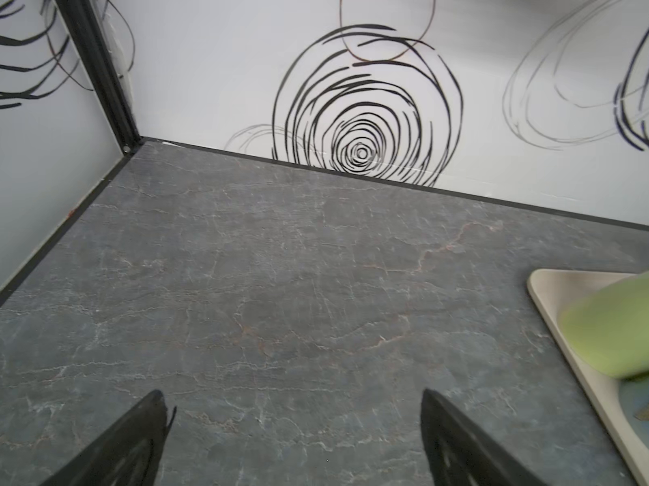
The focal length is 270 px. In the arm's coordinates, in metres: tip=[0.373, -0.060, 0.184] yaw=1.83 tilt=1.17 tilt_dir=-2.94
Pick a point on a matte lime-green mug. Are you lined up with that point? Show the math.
Matte lime-green mug: pixel (609, 326)
Spot straight below the gripper: (271, 451)
Error right in the picture ≈ 0.343 m
Error up in the picture ≈ 0.095 m
Picture right, in the arm's axes = (cos(yaw), sin(yaw)) = (cos(1.83), sin(1.83)) = (-0.256, 0.967)
Picture up, in the arm's axes = (-sin(yaw), cos(yaw)) = (-0.967, -0.256)
Move = error right × picture right + error up × picture up = 0.343 × (-0.256, 0.967) + 0.095 × (-0.967, -0.256) = (-0.180, 0.307) m
Goal = tip + move = (0.373, -0.060) + (-0.180, 0.307) = (0.193, 0.247) m
Length of the move = √((-0.180)² + 0.307²) = 0.356 m
Lined up (within 0.02 m)? 0.356 ≥ 0.02, so no
